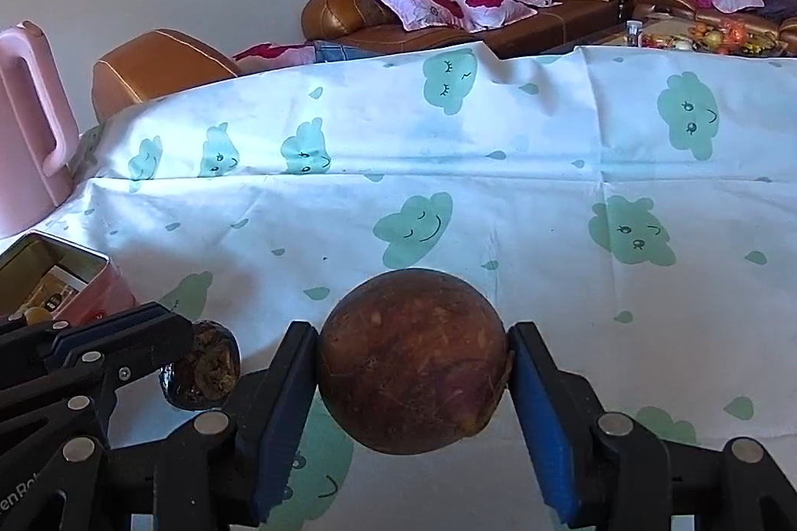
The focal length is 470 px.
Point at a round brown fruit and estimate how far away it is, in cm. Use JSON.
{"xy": [413, 365], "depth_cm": 9.8}
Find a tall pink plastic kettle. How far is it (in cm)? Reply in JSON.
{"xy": [25, 115], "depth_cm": 36.4}
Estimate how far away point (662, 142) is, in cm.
27.3
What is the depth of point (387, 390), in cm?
9.8
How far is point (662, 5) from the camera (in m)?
2.552
